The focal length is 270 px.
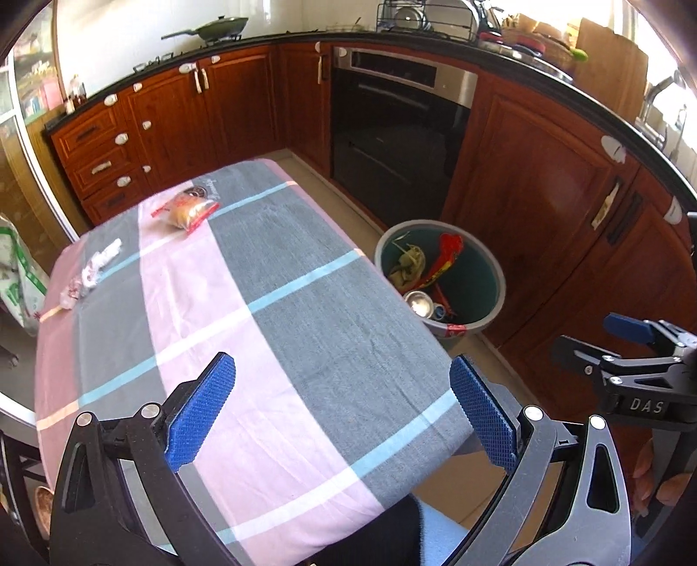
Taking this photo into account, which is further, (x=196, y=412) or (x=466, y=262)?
(x=466, y=262)

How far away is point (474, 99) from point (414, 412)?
0.59m

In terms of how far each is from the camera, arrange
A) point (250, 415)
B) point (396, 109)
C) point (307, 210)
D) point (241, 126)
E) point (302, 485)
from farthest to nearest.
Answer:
point (241, 126) → point (396, 109) → point (307, 210) → point (250, 415) → point (302, 485)

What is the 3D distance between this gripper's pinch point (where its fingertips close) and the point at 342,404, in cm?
13.2

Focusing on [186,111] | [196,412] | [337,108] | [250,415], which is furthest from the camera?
[186,111]

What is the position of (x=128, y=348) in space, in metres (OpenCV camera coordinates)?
(-0.270, 0.085, 0.253)

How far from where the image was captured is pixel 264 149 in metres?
1.38

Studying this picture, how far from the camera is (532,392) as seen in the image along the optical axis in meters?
0.61

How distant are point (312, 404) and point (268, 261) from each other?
0.19 metres

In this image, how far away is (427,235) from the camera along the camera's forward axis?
0.49 metres

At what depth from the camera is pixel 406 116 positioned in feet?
2.04

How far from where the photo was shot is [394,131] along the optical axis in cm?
69.1

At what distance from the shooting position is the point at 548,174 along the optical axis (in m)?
0.37

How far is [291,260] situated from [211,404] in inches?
10.69

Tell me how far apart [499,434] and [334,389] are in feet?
0.65

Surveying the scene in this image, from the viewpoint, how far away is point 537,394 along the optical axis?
58.4 cm

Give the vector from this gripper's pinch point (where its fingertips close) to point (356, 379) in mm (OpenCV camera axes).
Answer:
(16, 61, 120)

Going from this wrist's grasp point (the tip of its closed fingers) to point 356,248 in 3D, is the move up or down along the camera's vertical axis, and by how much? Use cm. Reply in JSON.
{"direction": "up", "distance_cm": 8.1}

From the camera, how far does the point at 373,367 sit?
0.26 meters

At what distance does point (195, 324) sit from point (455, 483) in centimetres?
74.0

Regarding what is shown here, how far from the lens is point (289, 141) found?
1.38m

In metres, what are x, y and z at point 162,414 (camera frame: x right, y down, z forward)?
(-0.056, 0.042, 0.063)

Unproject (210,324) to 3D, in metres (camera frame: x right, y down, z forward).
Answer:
(-0.152, 0.049, 0.284)

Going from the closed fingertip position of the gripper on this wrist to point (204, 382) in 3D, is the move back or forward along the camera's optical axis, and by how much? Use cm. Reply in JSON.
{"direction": "back", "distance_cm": 4.7}

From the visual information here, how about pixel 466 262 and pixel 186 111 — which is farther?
pixel 186 111

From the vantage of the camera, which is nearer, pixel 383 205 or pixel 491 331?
pixel 491 331

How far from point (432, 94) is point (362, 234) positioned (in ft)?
2.12
